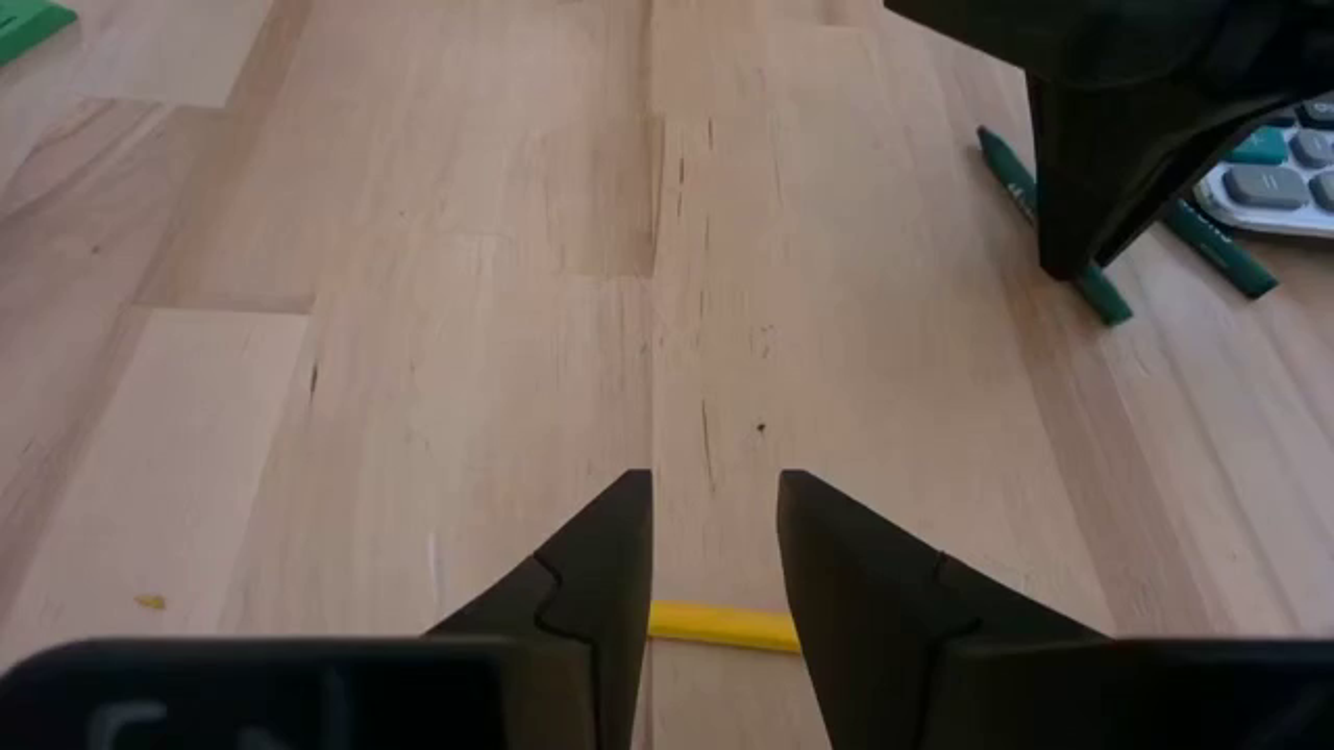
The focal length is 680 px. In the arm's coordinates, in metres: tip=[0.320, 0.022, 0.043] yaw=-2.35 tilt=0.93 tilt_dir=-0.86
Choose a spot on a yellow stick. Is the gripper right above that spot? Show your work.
Yellow stick: pixel (718, 621)
Where the gripper would land: (684, 589)
Gap right in the image ≈ 0.007 m
Gap up in the image ≈ -0.007 m
Image right, in the arm's axes = (cos(yaw), sin(yaw)) = (cos(-2.35), sin(-2.35)) = (-0.703, -0.711)
Image up, in the arm's axes = (-sin(yaw), cos(yaw)) = (0.711, -0.703)
Move = gap right × image right + gap up × image up = 0.007 × (-0.703, -0.711) + (-0.007) × (0.711, -0.703) = (-0.010, 0.000) m
New position = tip + move = (0.320, 0.022) + (-0.010, 0.000) = (0.310, 0.022) m
Distance to move = √((-0.010)² + 0.000²) = 0.010 m
Lined up (within 0.02 m)? 0.010 < 0.02, so yes
